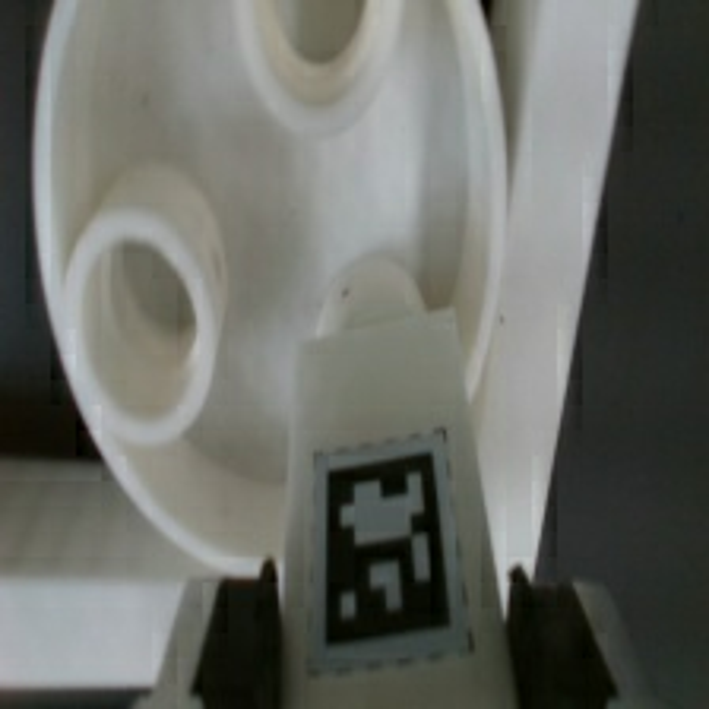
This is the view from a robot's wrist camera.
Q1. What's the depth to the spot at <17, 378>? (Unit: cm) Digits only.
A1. 14.3

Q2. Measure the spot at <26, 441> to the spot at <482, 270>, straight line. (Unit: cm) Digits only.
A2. 13.3

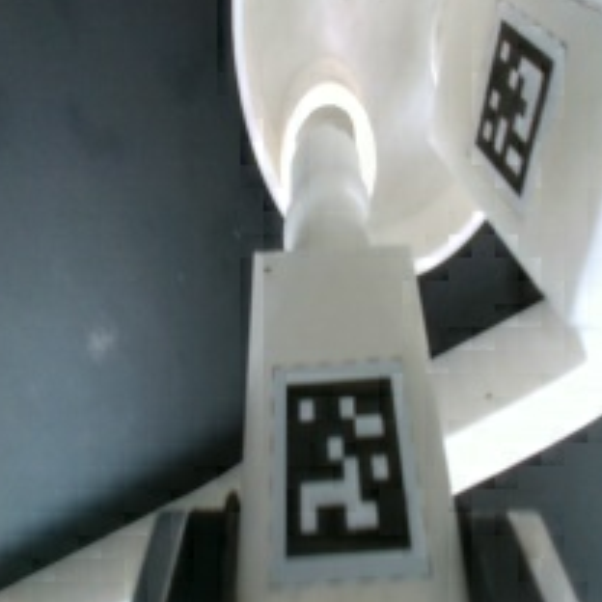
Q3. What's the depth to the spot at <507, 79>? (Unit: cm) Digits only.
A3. 12.1

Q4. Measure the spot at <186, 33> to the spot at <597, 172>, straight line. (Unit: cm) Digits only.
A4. 13.7

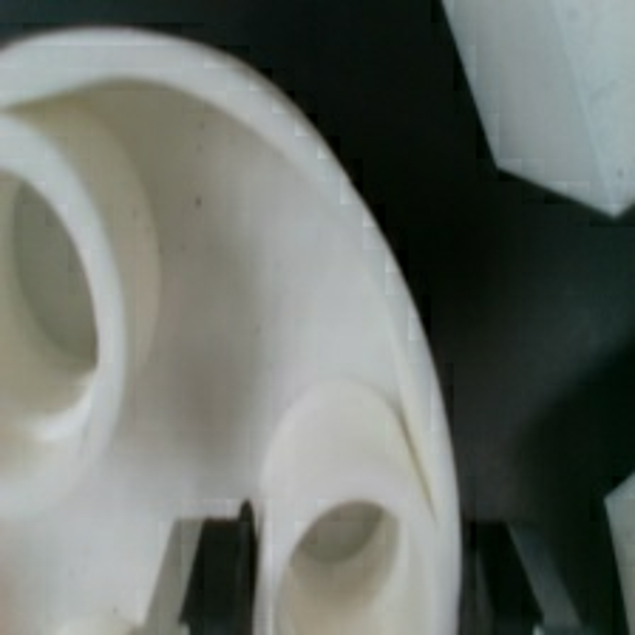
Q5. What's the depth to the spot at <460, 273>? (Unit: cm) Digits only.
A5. 9.8

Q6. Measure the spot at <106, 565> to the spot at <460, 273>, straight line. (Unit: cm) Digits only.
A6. 7.9

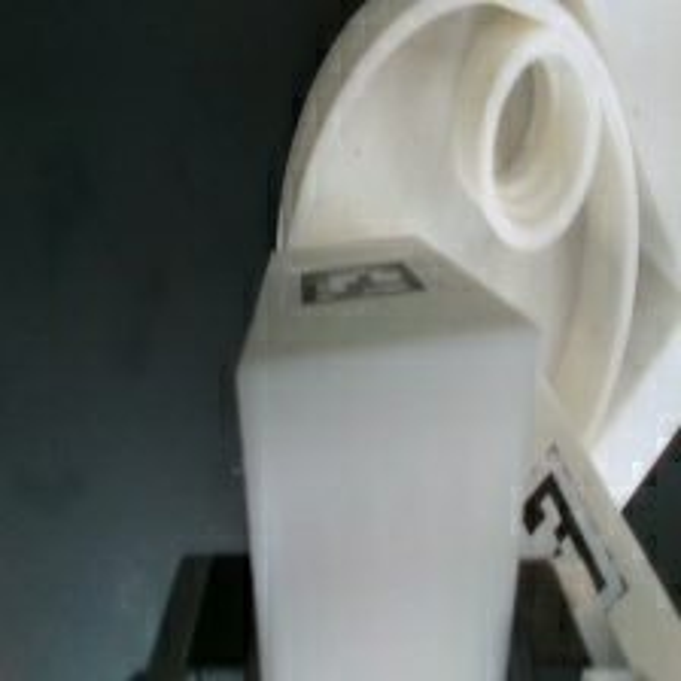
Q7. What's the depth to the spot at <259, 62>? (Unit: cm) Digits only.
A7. 13.8

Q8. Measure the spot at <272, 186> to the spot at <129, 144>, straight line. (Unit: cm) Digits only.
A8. 4.0

